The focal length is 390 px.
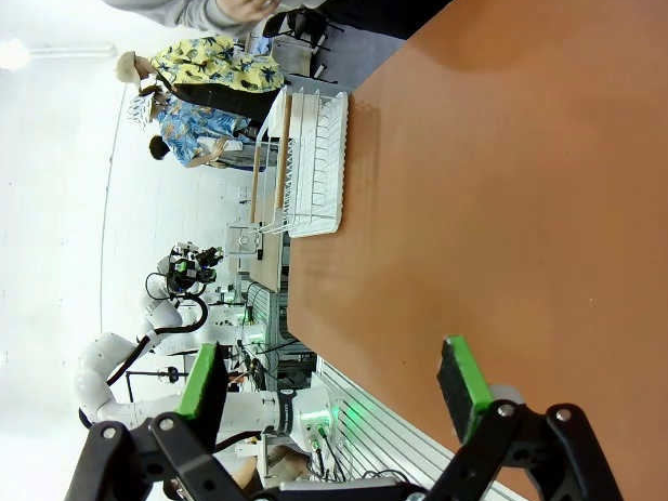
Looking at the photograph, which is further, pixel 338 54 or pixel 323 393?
pixel 338 54

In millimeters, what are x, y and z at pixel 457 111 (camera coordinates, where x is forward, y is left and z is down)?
(465, -157, -177)

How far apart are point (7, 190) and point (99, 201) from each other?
1.329 meters

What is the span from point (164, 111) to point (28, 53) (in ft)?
12.038

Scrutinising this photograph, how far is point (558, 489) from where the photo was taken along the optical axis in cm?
7.9

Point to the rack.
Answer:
[311,166]

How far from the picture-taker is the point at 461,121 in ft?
1.491

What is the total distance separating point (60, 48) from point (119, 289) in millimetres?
3311

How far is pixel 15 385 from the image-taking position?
3.584m

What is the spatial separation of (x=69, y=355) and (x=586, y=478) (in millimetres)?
5263

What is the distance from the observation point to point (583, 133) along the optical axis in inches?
11.22

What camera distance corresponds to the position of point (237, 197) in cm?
517.5

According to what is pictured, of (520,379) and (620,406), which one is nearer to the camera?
(620,406)

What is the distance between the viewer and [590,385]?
26.1 centimetres

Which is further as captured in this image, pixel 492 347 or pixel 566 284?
pixel 492 347

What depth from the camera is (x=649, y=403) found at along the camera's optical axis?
0.204 metres

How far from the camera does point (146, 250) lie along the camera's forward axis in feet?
14.573

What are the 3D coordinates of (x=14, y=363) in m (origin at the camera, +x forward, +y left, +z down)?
(3.598, 4.013, 1.399)
